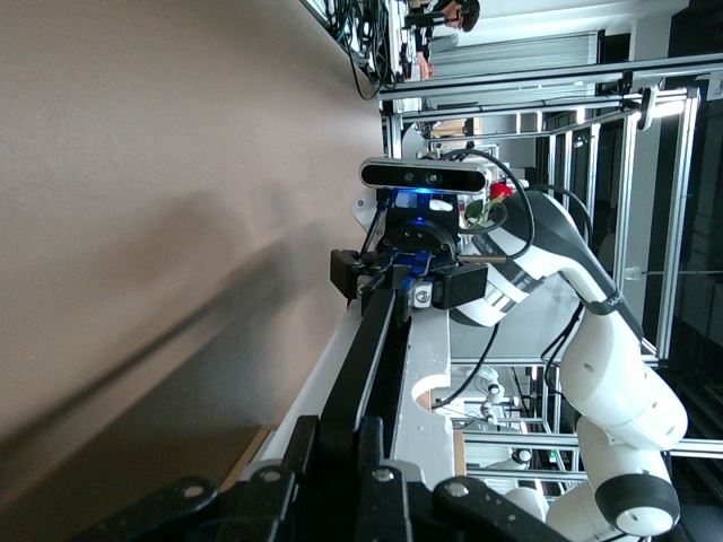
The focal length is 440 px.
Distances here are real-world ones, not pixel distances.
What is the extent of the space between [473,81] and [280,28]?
98.9 centimetres

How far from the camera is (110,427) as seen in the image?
0.843ft

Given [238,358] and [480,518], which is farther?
[238,358]

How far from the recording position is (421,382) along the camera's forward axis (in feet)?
0.765

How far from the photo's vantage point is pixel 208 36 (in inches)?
14.81

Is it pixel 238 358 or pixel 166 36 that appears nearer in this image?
pixel 166 36

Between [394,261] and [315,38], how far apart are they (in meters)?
0.542

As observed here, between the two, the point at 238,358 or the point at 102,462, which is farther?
the point at 238,358

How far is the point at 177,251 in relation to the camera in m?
0.328

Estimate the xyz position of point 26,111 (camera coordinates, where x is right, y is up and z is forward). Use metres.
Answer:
(-0.164, 0.080, 0.211)

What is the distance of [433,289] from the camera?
12.06 inches

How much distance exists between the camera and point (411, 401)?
21.7 cm

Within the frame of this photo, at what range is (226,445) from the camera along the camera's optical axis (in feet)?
1.274

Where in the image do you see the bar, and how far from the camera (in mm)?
[379, 339], 206 mm

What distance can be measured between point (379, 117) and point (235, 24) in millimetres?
989

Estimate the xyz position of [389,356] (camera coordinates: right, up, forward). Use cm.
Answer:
(1.3, -4.5, 24.5)

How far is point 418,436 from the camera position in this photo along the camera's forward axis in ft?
0.637

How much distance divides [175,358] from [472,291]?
22.6 cm
